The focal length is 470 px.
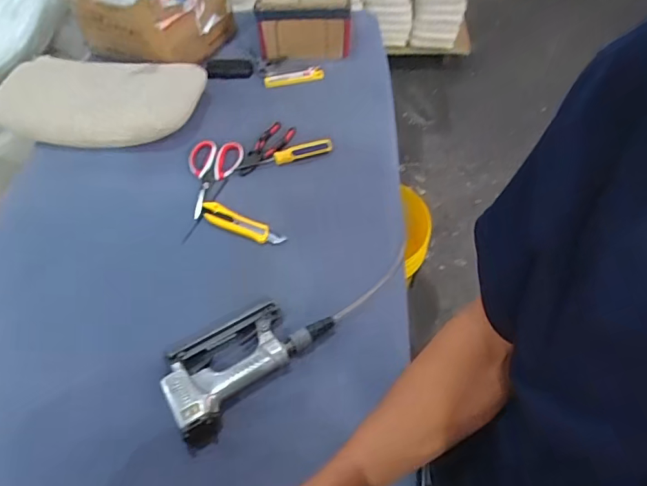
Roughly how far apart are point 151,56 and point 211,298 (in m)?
0.733

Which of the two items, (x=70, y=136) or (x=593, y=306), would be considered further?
(x=70, y=136)

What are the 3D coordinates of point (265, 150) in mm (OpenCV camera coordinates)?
(-114, -183, 934)

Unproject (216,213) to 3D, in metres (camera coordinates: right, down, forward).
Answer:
(-0.191, -0.052, 0.842)

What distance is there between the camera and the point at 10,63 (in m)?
1.235

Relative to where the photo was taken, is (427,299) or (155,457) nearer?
(155,457)

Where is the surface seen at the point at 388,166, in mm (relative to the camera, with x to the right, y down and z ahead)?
(126, -149, 926)

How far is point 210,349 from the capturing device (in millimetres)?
692

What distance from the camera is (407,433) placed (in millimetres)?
408

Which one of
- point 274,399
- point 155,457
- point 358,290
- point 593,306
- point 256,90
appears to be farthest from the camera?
point 256,90

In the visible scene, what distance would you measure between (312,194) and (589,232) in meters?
0.687

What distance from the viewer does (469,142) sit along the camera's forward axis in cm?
189.6

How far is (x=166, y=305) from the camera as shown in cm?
81.5

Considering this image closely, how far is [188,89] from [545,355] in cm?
95.0

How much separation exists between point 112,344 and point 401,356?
47.4cm

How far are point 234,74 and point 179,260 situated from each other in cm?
50.4

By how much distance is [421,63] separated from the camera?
2.137 meters

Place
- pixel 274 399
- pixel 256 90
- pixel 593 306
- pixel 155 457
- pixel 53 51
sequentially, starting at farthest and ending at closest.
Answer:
pixel 53 51, pixel 256 90, pixel 155 457, pixel 274 399, pixel 593 306

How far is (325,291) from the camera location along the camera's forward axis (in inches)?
36.36

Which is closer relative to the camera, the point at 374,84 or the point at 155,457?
the point at 155,457

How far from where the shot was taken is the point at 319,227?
2.982 feet

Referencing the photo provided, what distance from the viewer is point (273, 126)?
0.959 m

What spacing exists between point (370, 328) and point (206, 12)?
85.5 centimetres
